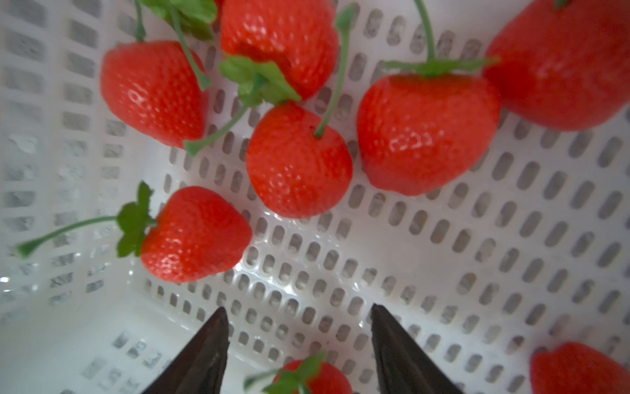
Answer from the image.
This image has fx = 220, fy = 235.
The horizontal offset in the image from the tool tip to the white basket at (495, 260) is 8.3 cm to the right.
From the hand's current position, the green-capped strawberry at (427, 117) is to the right.
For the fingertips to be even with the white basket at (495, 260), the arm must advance 1.1 cm.
